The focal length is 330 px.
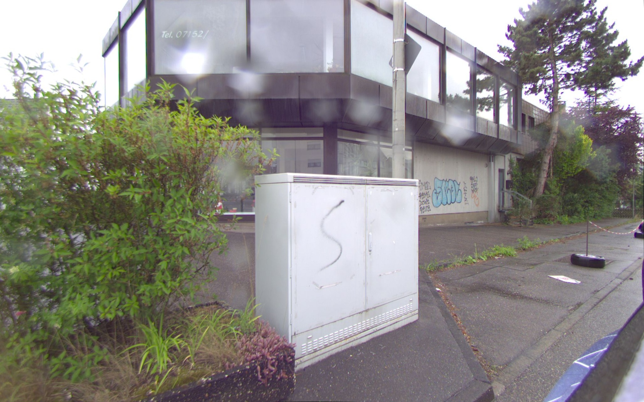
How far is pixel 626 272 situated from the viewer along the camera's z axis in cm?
671

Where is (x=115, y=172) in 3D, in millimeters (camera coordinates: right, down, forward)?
(-1222, -145, 2014)

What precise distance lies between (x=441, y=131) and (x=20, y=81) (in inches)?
502

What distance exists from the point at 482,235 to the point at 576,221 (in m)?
12.6

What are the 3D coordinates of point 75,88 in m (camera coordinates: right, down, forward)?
(-1.37, -0.59, 1.89)

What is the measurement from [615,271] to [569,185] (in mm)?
21551

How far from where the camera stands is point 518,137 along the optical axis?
16734 mm

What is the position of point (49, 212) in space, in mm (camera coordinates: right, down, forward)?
(-1428, 81, 1774)

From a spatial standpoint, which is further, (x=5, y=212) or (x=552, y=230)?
(x=552, y=230)

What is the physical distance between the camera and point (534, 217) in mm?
16224

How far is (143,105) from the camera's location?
2.14 meters

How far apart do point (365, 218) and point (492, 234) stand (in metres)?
10.4

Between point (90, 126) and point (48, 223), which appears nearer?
point (90, 126)

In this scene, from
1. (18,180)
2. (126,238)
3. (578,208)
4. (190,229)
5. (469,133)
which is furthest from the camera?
(578,208)

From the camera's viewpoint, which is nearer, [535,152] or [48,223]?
[48,223]

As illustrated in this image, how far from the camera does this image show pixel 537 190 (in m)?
18.7

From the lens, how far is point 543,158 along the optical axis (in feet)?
65.4

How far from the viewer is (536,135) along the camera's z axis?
19.0 meters

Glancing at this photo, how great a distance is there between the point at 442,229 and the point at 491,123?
5825 mm

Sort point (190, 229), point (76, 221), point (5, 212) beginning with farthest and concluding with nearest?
point (190, 229) → point (76, 221) → point (5, 212)

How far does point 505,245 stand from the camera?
9.26 m

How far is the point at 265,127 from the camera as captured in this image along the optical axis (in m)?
11.0

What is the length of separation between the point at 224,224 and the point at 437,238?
8669mm
